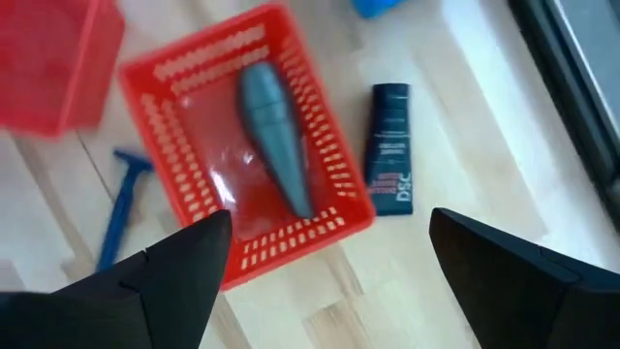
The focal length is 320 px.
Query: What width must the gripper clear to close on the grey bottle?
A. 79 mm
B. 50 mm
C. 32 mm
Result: C.
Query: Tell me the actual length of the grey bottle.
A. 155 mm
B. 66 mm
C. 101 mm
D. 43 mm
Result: C.
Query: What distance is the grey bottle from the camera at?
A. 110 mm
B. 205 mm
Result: B.
